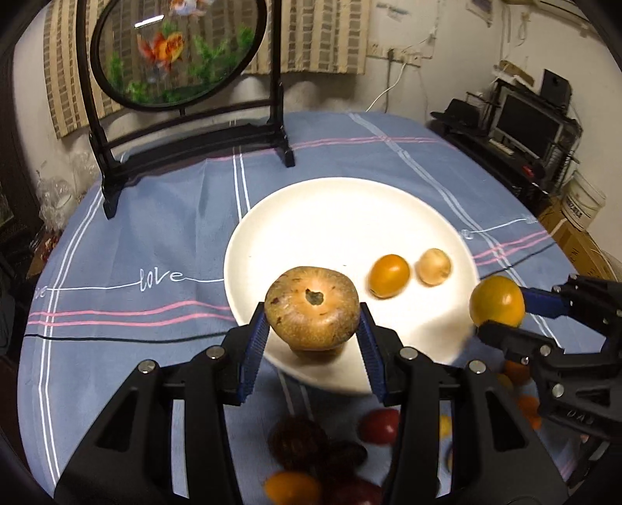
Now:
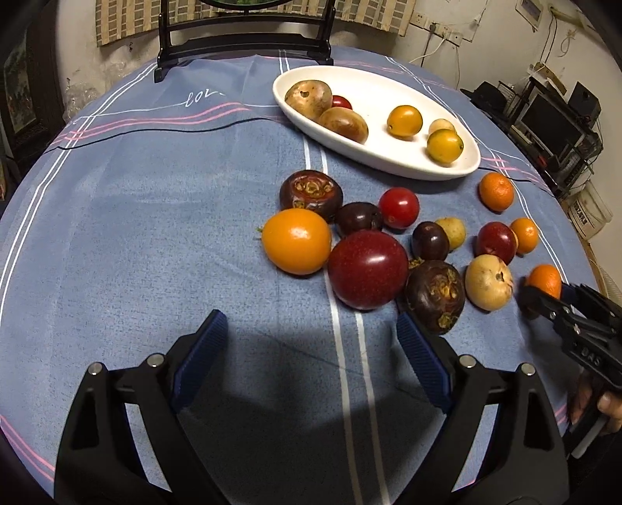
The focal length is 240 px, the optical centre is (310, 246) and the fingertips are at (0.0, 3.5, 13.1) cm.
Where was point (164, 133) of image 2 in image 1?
[131, 346]
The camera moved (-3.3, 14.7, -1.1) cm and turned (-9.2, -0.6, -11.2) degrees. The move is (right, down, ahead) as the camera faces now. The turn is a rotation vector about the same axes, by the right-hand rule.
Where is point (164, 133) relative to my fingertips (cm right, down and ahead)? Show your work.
Same point in image 1: (131, 346)
Lens distortion: too large to triangulate
Estimated depth: about 19.1 cm
Right of the camera: about -14.9 cm
Down from the camera: about -11.5 cm
Offset = (right, down, depth) - fingertips = (-14.9, -11.5, 19.1) - (0.0, 3.5, 13.1) = (-14.9, -15.0, 6.0) cm
Between the fingers? no
